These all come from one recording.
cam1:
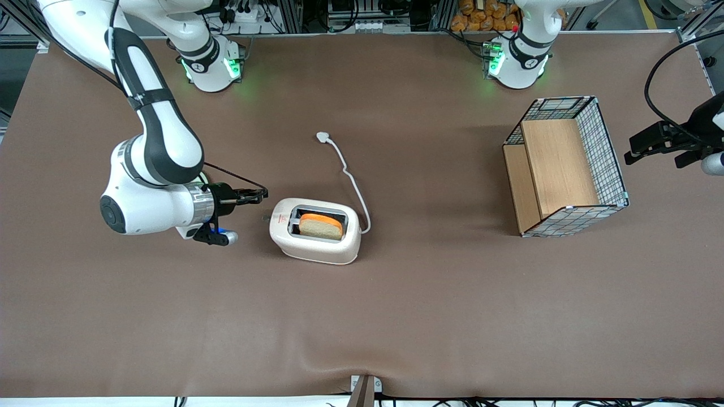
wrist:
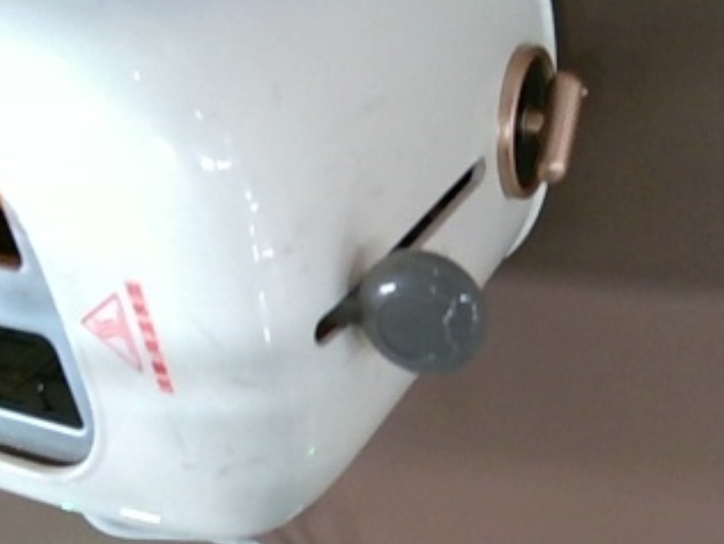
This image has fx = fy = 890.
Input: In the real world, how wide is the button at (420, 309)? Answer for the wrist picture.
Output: Somewhere near 0.023 meters.
